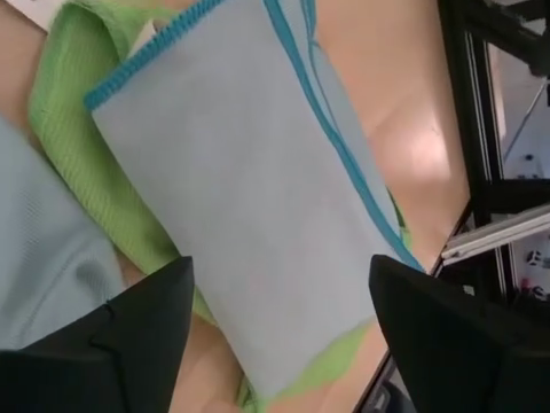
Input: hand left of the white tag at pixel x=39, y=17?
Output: No.
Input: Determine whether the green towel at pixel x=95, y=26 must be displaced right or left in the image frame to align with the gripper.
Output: Right.
